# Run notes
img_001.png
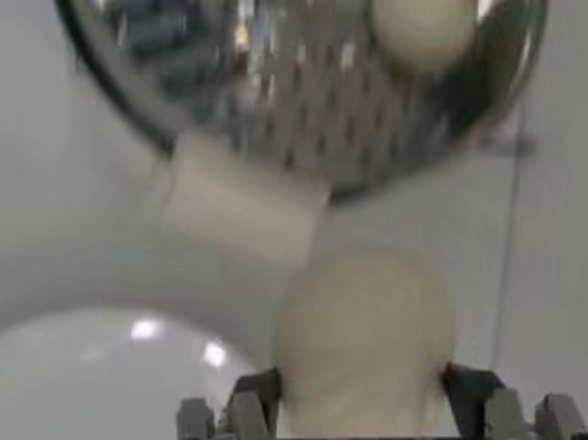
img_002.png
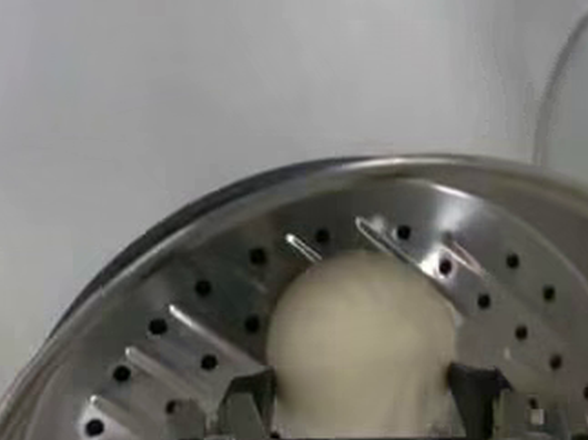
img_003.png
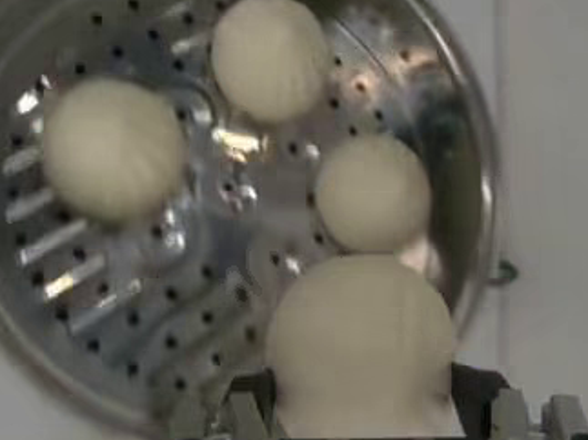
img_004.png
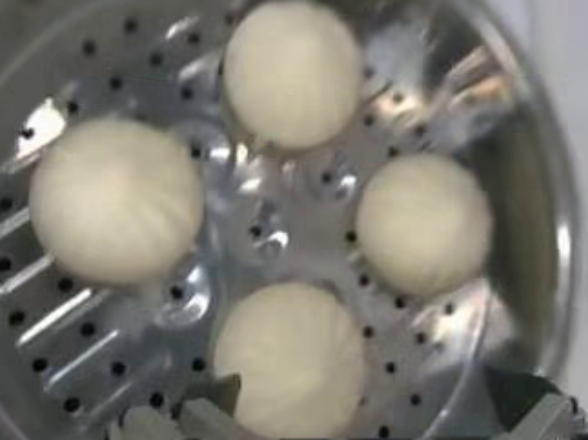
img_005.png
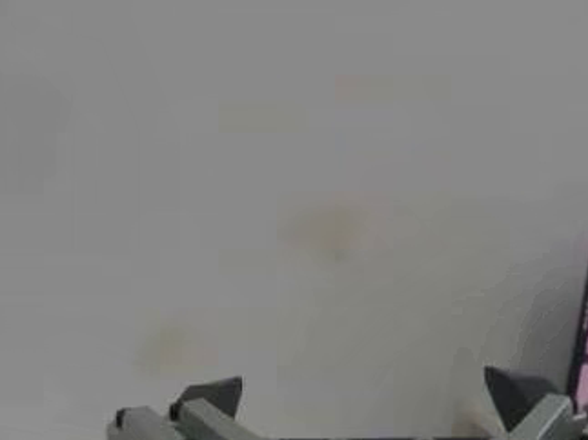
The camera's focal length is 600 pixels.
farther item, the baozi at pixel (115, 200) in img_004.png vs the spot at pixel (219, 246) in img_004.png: The spot at pixel (219, 246) in img_004.png
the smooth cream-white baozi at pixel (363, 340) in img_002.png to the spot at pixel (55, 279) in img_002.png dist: 22.1 cm
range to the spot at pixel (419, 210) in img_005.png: 74.5 cm
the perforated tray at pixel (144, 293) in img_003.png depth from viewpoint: 34.6 cm
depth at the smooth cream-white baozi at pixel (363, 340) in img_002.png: 22.9 cm
